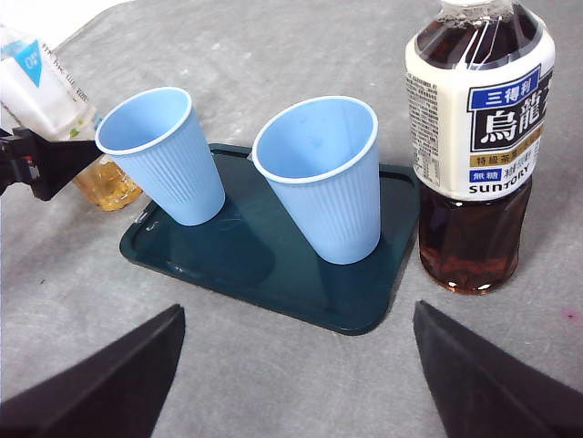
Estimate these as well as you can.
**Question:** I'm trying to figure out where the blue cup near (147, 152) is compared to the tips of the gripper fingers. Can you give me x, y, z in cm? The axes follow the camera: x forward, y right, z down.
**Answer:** 18.7, -11.5, -7.8

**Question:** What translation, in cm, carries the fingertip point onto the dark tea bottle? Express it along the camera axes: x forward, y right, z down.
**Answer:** 4.1, 7.1, -9.1

